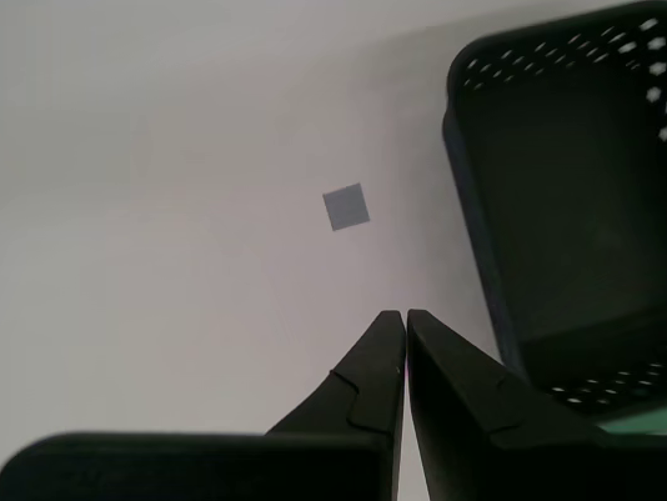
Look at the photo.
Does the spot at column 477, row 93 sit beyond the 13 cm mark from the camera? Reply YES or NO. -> YES.
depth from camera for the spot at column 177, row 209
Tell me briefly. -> Roughly 29.4 cm.
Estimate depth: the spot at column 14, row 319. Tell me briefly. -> It's roughly 29.4 cm from the lens.
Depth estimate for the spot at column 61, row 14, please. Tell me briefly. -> It's roughly 30.8 cm from the lens.
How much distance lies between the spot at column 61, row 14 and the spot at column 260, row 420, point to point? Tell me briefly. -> It's about 27.5 cm.
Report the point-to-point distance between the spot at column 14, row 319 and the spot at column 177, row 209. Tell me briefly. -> About 11.5 cm, straight-line.
